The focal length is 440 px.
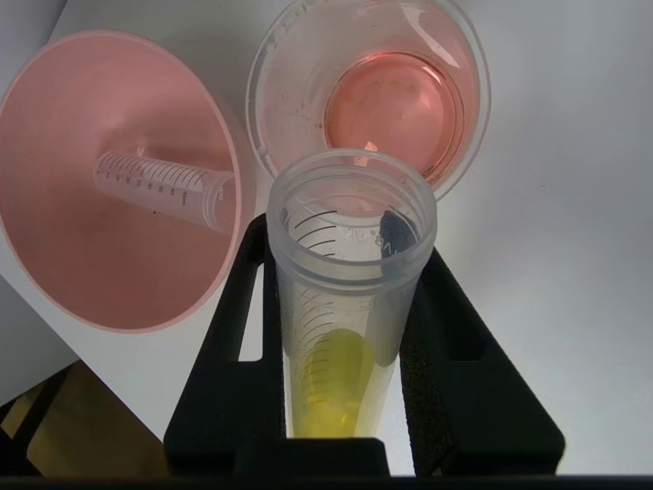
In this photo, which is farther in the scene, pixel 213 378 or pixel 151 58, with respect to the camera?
pixel 151 58

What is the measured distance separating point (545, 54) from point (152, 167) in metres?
0.210

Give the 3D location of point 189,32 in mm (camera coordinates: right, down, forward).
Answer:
(-84, -130, 262)

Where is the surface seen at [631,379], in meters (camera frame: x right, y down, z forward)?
(0.162, 0.071, 0.243)

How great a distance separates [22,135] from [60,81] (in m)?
0.038

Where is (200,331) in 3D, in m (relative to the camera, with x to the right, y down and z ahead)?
(-0.090, 0.062, 0.307)

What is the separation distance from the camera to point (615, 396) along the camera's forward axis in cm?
24.7

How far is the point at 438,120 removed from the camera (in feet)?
0.781

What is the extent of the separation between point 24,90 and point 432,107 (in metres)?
0.214

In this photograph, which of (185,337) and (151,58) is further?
(185,337)

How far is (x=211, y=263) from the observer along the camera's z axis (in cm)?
26.6

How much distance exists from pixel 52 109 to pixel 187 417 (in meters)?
0.234

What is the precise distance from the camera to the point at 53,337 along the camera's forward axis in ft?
2.075

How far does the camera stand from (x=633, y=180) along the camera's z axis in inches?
8.84

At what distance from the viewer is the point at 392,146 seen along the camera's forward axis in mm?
245

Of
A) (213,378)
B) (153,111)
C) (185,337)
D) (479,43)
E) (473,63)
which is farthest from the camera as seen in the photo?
(185,337)

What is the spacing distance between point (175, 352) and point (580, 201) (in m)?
0.275

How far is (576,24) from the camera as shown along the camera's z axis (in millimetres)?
217

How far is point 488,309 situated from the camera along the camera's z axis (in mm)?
255

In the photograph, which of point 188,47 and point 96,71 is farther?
point 188,47

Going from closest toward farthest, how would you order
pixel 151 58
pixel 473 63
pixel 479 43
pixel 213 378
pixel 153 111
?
pixel 213 378, pixel 473 63, pixel 151 58, pixel 479 43, pixel 153 111

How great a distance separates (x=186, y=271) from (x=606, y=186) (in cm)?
23.6

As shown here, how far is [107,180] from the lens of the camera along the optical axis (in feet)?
0.805
